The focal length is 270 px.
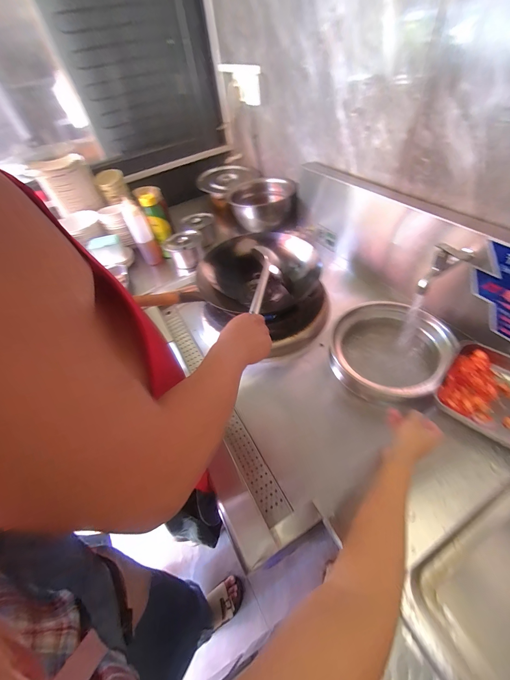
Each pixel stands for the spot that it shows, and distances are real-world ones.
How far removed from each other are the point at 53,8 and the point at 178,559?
7.190 feet

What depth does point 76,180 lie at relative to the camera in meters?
1.08

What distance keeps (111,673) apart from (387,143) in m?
1.06

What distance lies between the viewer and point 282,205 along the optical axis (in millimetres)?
1098

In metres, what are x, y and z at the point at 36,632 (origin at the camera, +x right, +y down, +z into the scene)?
(-0.156, 0.208, 0.191)

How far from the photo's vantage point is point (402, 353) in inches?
28.38

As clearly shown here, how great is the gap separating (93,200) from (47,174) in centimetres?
16.6

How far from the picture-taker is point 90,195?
45.24 inches

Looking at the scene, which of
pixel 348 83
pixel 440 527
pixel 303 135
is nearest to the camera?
pixel 440 527

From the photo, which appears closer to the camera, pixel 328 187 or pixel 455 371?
pixel 455 371

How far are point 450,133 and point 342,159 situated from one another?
1.113 feet

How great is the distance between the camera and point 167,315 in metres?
0.97

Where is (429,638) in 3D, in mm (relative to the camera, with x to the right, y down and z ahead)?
(253, 432, 388)

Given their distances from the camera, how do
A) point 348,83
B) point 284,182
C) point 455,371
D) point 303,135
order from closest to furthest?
point 455,371, point 348,83, point 303,135, point 284,182

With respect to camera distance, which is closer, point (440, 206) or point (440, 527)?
point (440, 527)

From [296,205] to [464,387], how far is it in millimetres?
913

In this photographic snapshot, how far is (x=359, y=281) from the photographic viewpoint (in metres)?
1.01

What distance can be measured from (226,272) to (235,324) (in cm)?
44.8

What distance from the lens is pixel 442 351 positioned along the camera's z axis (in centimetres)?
67.5

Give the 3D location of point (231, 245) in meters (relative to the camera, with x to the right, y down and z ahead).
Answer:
(-0.082, -0.331, 0.942)

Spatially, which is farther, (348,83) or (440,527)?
(348,83)

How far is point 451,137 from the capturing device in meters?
0.60

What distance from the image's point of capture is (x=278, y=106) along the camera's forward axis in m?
1.06
